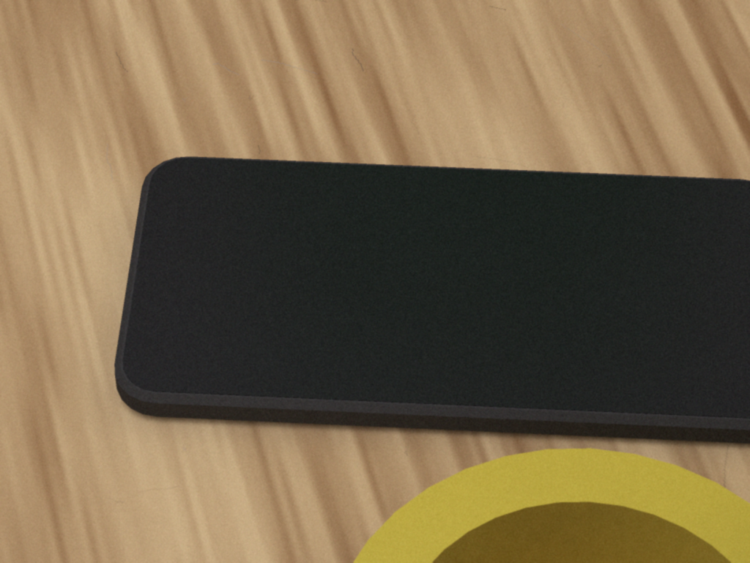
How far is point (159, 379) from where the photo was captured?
0.552 meters

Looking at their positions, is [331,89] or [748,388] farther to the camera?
[331,89]

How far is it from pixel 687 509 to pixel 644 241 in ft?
0.282

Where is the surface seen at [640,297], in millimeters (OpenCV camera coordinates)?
(60, 4, 567)

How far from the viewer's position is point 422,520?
1.673 ft

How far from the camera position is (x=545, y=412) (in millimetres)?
547

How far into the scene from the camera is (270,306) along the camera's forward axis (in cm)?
56.5

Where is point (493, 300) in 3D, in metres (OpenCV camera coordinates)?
(0.027, 0.004, 0.566)

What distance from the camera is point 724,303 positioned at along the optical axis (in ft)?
1.856

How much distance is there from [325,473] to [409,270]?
0.054 m

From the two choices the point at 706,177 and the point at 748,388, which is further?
the point at 706,177

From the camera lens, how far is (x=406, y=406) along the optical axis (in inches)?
21.58

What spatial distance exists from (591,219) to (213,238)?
0.087 meters

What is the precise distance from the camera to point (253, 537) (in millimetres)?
536

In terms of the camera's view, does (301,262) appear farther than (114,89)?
No

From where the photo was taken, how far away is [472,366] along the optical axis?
555 millimetres

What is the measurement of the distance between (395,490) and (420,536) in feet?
0.122

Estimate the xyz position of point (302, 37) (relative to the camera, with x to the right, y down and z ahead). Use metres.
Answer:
(-0.018, -0.061, 0.631)

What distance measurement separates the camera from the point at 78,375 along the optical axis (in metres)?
0.563

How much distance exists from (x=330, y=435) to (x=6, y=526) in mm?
73

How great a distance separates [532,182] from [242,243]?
6.9 cm
